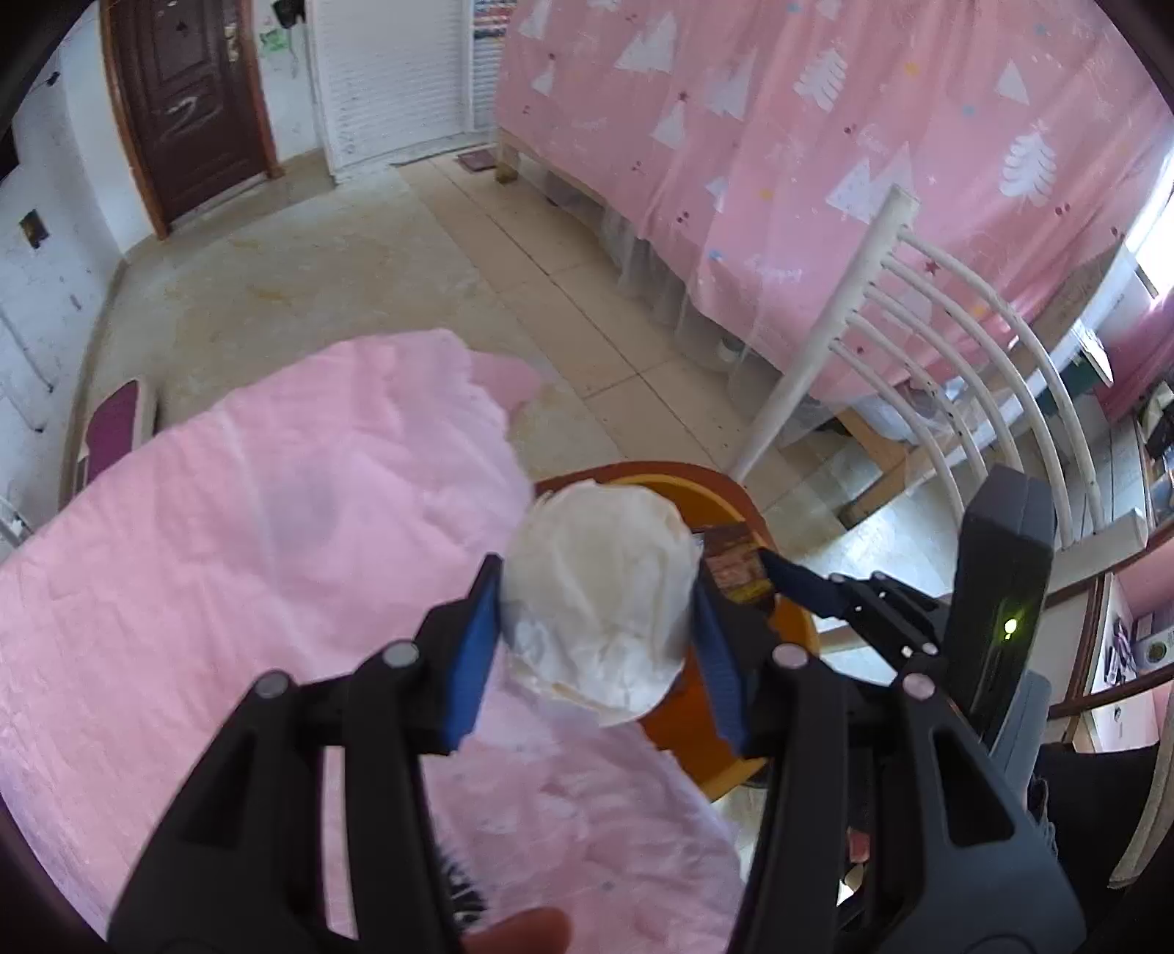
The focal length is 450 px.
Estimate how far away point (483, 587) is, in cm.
10.1
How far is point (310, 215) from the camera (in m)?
1.540
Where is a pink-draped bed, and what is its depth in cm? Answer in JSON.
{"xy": [843, 169], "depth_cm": 71.1}
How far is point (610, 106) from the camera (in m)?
1.054
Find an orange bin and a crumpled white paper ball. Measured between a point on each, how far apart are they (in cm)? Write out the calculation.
Orange bin: at (689, 726), depth ≈ 39.4 cm
Crumpled white paper ball: at (597, 602), depth ≈ 10.0 cm
Difference in the image plane ≈ 25.3 cm
Depth difference = 39.4 - 10.0 = 29.4 cm
Total distance = √(difference in the image plane² + depth difference²) = √(25.3² + 29.4²) = 38.8 cm
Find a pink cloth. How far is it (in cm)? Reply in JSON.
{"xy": [256, 549], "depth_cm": 15.5}
